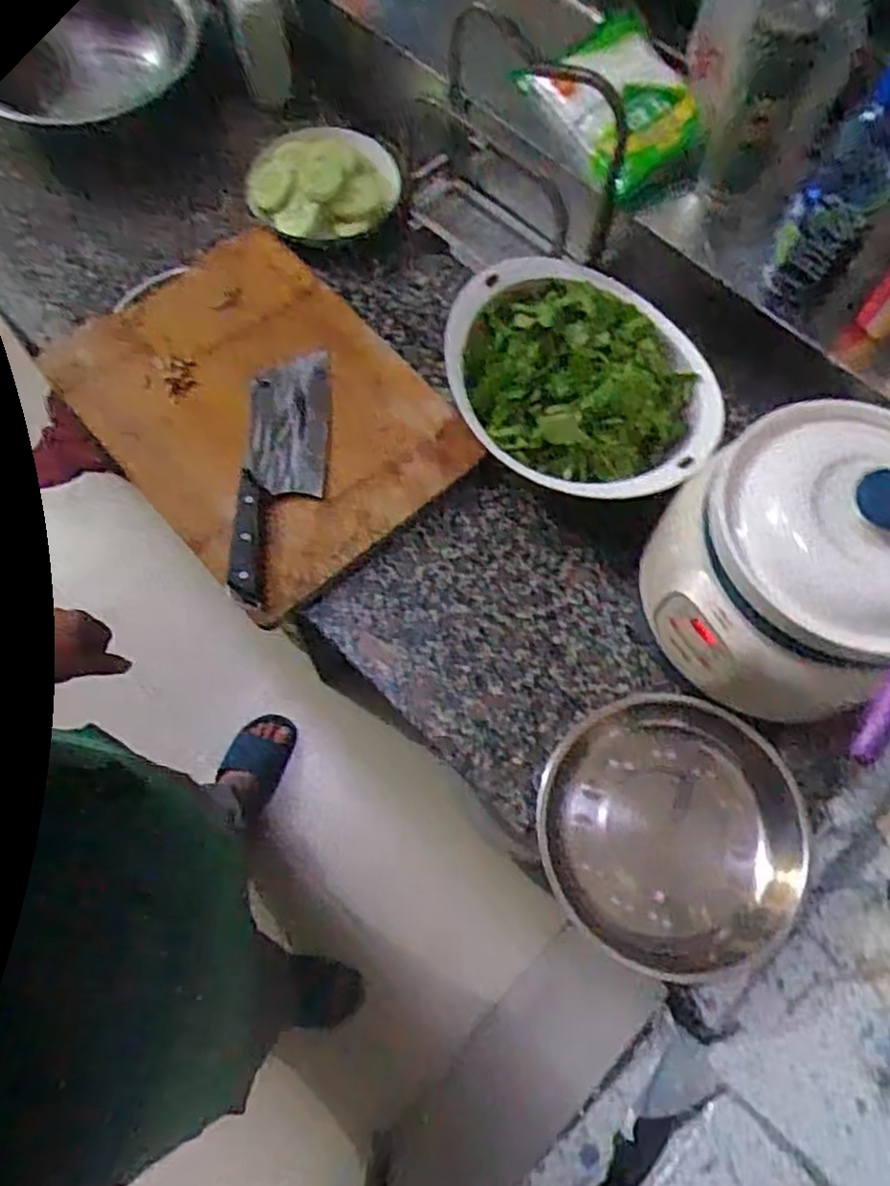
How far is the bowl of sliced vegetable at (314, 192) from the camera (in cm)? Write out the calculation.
Edges: (245, 184), (402, 184)
True size ≈ 18.3 cm
Apparent size = 402 - 245 = 157 px
Focal length ≈ 760 px
Distance = focal length * true size / apparent size = 760 * 18.3 / 157 = 88.6 cm
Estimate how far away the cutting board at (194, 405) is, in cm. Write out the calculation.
Edges: (159, 288), (377, 545)
True size ≈ 35.1 cm
Apparent size = sqrt((377 - 159)^2 + (545 - 288)^2) = 337 px
Distance = focal length * true size / apparent size = 760 * 35.1 / 337 = 79.2 cm
